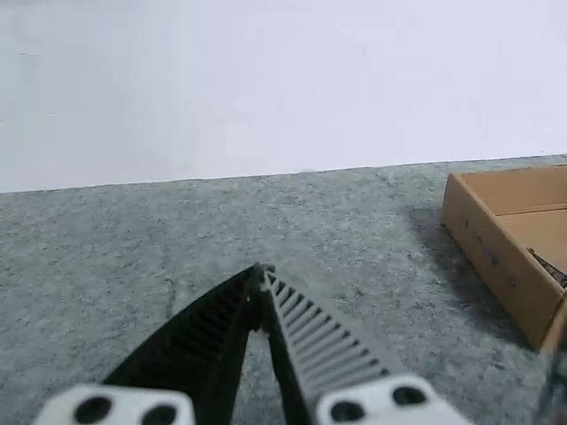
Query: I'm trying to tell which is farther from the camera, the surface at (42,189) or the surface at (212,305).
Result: surface at (42,189)
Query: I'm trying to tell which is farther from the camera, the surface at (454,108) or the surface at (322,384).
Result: surface at (454,108)
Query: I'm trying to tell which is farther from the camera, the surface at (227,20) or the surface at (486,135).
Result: surface at (486,135)
